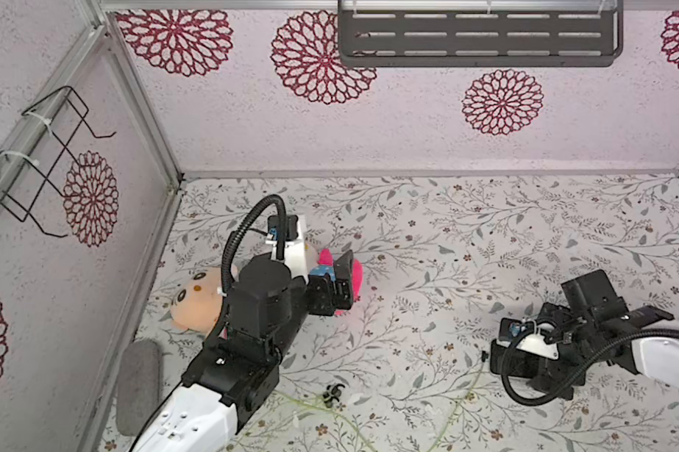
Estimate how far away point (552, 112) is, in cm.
116.7
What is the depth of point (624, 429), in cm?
87.5
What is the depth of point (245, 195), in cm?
120.2
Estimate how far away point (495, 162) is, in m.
1.268
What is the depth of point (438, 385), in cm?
92.5
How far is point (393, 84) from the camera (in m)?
1.110
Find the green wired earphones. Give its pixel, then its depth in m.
(332, 397), 0.899 m
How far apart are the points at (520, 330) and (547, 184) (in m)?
0.517
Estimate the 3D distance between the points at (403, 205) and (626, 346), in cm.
63.5
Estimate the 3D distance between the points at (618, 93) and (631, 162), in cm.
21.1
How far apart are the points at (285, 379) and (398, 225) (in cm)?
39.0
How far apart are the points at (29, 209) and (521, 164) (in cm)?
95.4
